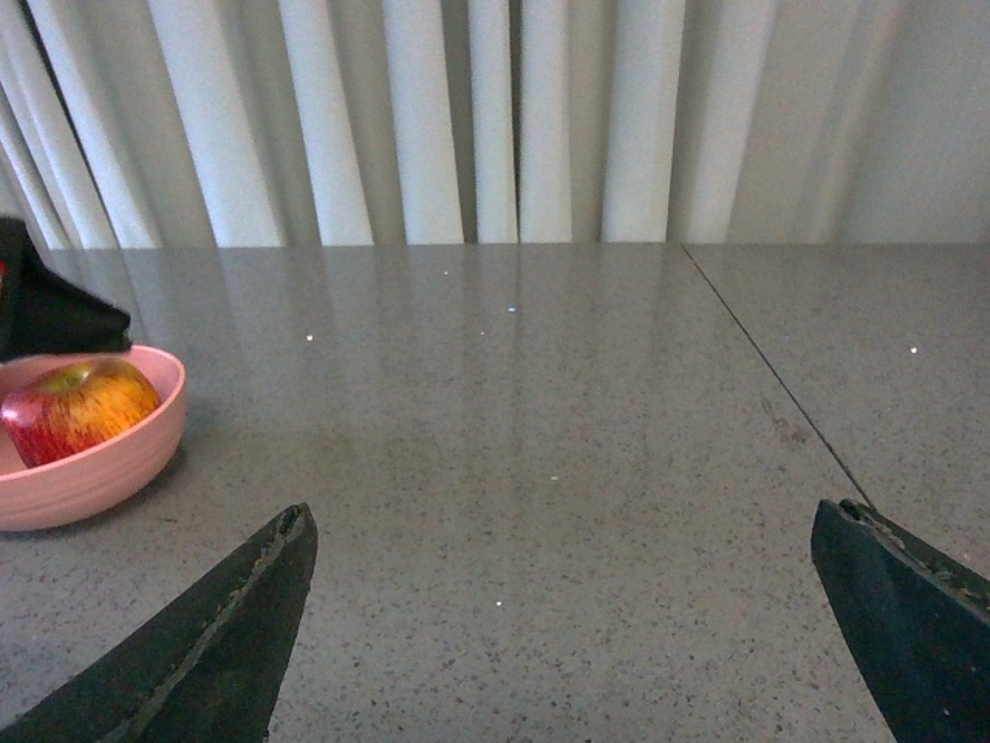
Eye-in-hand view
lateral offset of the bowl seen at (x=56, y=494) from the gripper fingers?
21.3 centimetres to the left.
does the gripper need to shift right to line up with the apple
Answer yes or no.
No.
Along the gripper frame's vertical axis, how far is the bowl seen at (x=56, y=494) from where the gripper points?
11.9 centimetres down.
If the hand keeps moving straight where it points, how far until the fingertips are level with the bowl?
14.3 centimetres.
